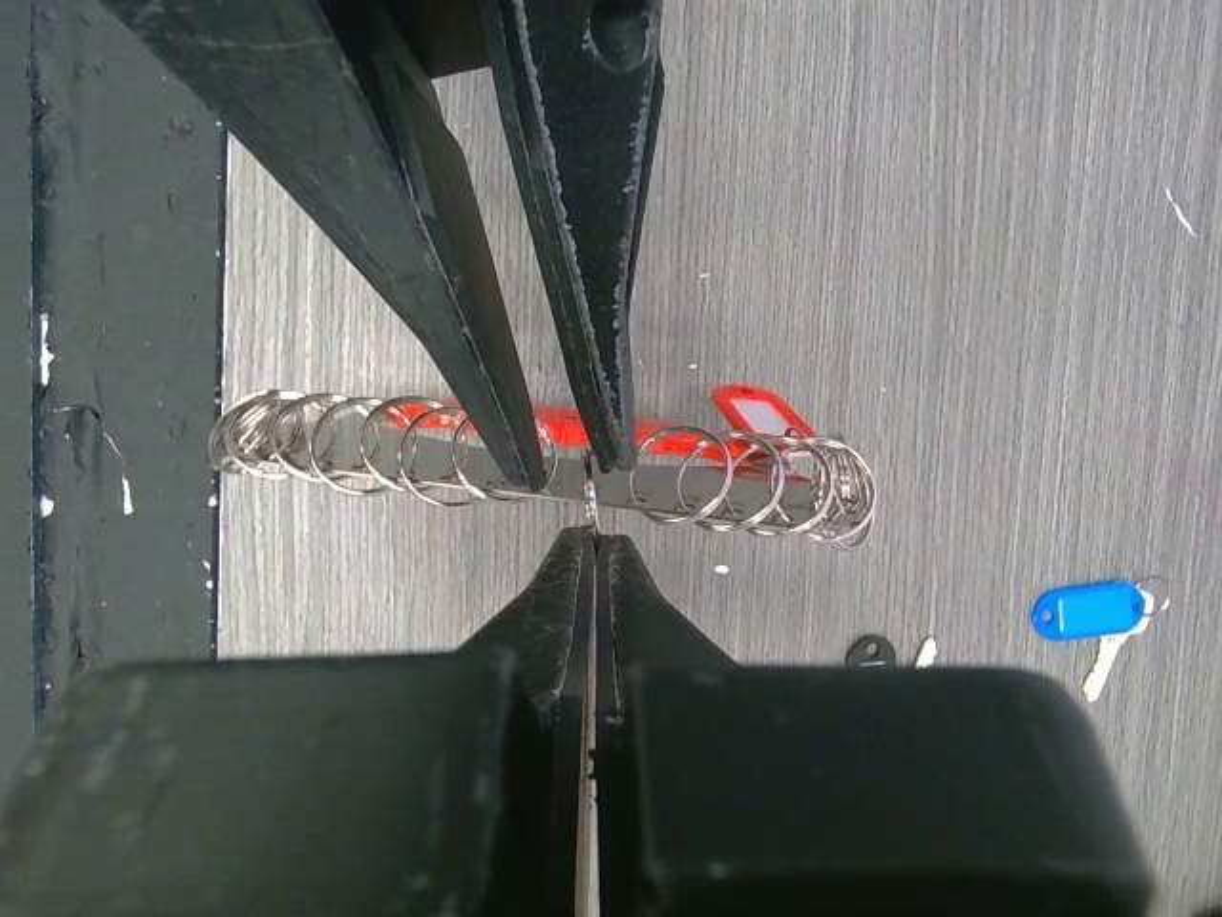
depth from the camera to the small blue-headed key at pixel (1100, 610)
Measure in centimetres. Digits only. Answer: 31.3
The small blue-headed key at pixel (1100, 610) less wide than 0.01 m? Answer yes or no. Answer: no
